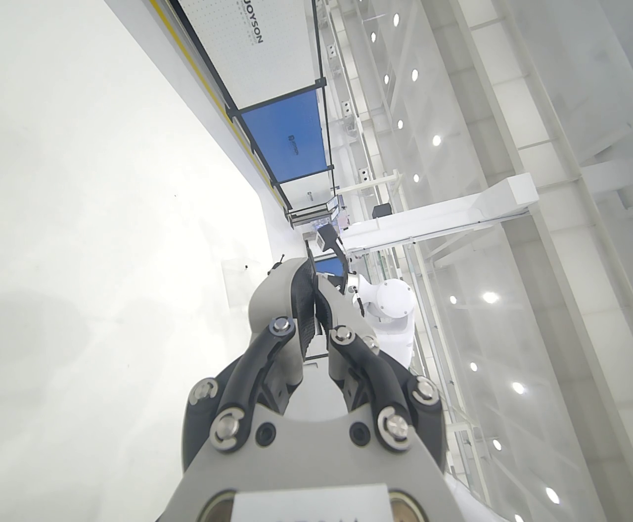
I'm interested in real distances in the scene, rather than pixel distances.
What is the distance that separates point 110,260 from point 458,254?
17.514 ft

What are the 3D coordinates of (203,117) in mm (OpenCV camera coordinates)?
(-844, -1209, 1688)

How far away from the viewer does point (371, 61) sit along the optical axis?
17.661 ft

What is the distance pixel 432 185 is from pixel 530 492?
578.6cm

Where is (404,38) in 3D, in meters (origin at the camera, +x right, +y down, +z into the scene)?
(1.804, -4.761, 4.391)

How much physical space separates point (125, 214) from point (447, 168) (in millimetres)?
5154

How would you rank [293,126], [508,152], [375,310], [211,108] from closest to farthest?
[375,310] → [211,108] → [293,126] → [508,152]

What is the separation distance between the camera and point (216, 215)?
1.440ft

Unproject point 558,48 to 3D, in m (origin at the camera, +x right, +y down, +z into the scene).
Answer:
(2.688, -2.518, 2.280)

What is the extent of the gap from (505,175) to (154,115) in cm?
451.5

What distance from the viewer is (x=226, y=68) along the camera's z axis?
6.116ft

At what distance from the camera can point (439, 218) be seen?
3.854 meters

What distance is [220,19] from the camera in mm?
1557

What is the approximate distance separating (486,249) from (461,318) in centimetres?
154.4

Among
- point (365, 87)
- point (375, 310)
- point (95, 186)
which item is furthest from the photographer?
point (365, 87)

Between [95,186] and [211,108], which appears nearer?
[95,186]

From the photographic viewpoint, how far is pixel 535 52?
8.241ft

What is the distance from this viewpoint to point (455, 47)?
351.2 centimetres

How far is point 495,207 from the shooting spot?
3313 mm

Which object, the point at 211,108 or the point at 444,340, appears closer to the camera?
the point at 211,108

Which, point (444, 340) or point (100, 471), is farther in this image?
point (444, 340)

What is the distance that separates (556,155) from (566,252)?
48.39 inches

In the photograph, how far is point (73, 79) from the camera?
8.27 inches
